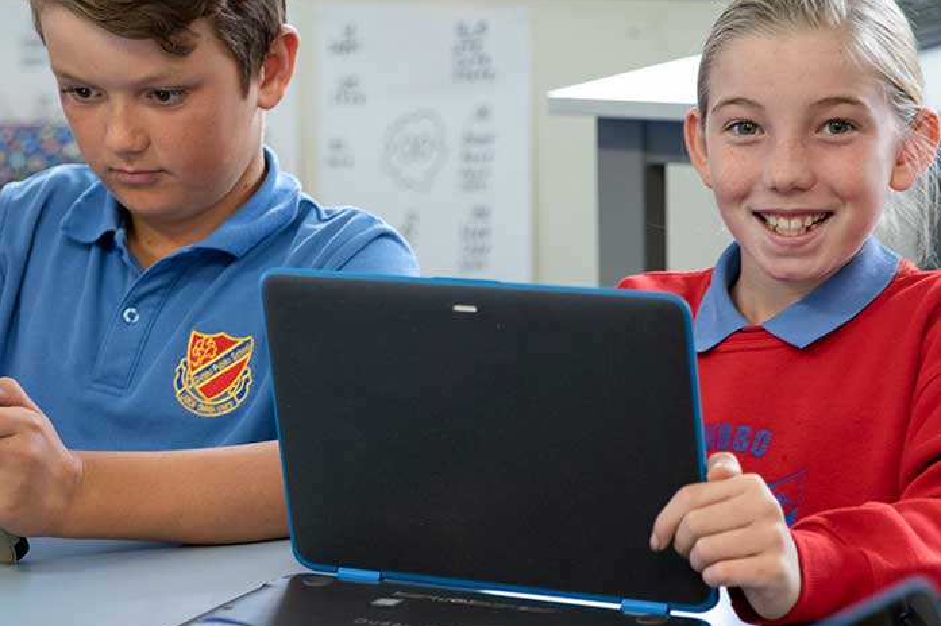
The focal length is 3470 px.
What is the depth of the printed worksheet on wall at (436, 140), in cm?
443.4
